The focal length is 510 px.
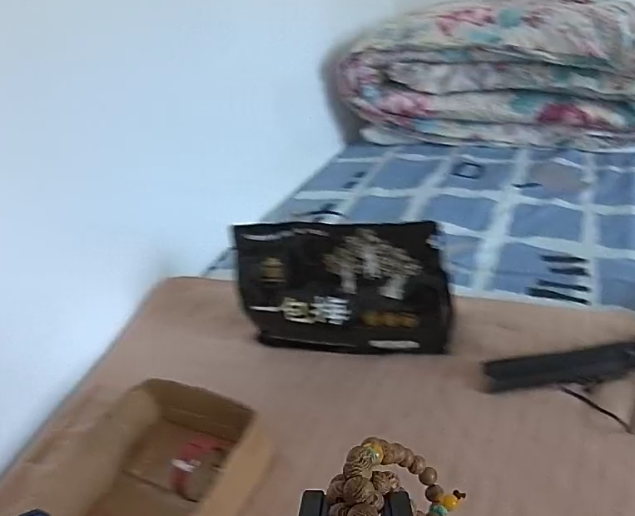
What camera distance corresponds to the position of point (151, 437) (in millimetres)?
518

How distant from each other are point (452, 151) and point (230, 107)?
48.6 centimetres

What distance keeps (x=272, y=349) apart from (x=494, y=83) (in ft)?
2.552

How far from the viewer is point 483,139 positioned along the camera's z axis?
1.093m

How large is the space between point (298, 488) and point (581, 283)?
44.6 centimetres

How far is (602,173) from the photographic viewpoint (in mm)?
885

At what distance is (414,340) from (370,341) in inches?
1.88

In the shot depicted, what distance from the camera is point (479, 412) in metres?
0.455

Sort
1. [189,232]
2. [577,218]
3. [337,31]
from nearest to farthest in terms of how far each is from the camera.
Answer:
[577,218] → [189,232] → [337,31]

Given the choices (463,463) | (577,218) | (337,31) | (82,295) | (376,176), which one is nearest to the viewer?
(463,463)

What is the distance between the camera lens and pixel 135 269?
75.6 centimetres

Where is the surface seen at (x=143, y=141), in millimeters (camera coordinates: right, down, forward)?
(-268, -191, 756)

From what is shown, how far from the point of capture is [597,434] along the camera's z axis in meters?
0.393

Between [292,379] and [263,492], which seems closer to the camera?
[263,492]

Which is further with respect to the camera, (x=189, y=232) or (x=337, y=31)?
(x=337, y=31)

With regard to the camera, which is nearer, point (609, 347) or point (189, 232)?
point (609, 347)

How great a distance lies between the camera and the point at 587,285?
1.974ft

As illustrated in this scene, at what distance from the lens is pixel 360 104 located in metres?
1.154

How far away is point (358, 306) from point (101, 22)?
0.563m

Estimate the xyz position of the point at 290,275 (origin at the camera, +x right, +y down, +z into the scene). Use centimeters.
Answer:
(-2.9, 1.8, 56.3)

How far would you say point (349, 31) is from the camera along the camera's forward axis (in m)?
1.271

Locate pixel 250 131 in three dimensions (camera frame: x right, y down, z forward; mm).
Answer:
(-130, -249, 977)

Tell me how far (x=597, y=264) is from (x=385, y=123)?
665mm
